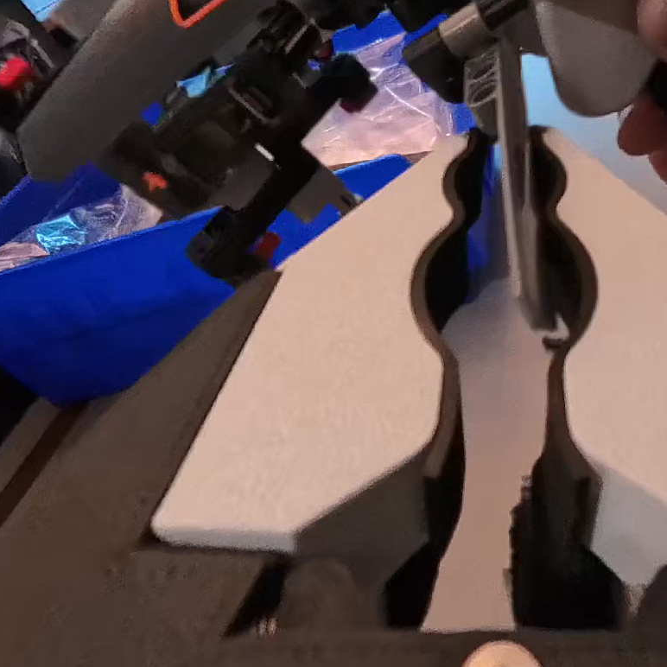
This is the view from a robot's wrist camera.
> Next, the distance between the spot at (371, 384) and the spot at (616, 69).
A) 10.7 cm B) 50.7 cm C) 23.3 cm
A
> Give me the depth of the spot at (258, 126).
A) 15.5 cm B) 9.7 cm
A
> does the spot at (665, 158) sit further than 40 cm away from the lens
A) Yes B) No
B
> Estimate how far the spot at (339, 193) lies from the spot at (155, 245) in the physical scene.
A) 17.7 cm B) 32.0 cm
A
> how far away is the spot at (339, 193) from the camera in this shot
A) 20.1 cm B) 42.6 cm
A
> Depth to the spot at (371, 384), please.
A) 8.1 cm B) 54.5 cm C) 15.3 cm D) 28.9 cm
A
> Depth estimate for the spot at (35, 552), please.
A) 7.5 cm B) 46.3 cm C) 13.7 cm D) 25.2 cm
A
